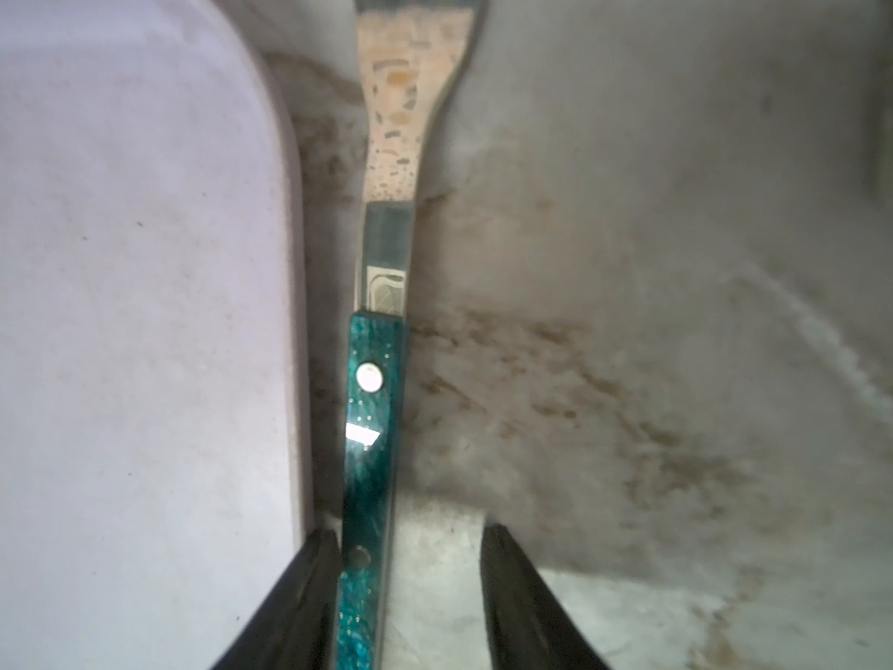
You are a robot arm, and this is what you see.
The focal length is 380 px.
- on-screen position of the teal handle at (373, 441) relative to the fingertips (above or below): Above.
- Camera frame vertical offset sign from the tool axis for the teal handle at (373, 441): Up.
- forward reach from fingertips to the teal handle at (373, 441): 0.6 centimetres.
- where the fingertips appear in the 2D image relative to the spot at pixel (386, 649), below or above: Above.
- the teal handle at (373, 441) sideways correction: Left: 1.0 centimetres.
